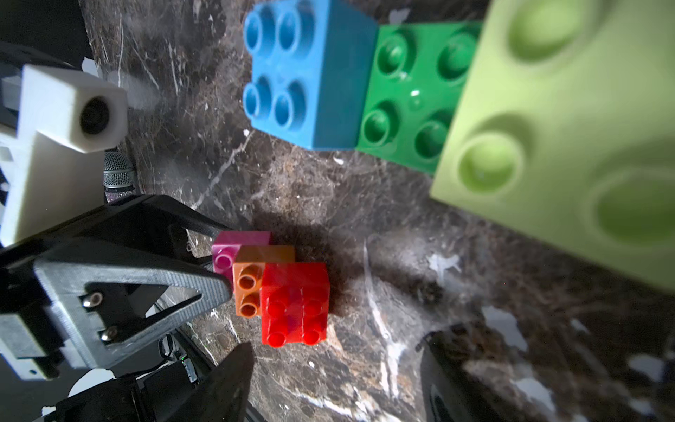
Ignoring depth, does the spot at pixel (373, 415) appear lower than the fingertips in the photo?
yes

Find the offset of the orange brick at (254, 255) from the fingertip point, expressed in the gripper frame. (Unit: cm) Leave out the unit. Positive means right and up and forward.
-4.3, 1.5, 4.0

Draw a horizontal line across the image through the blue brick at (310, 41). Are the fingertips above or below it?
below

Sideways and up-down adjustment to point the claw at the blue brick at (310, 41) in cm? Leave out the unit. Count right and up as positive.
-0.6, 9.7

